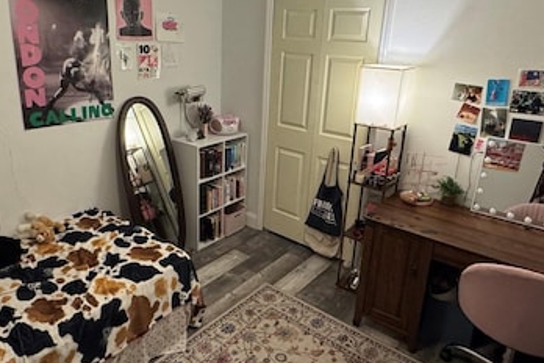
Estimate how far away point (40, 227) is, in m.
2.35
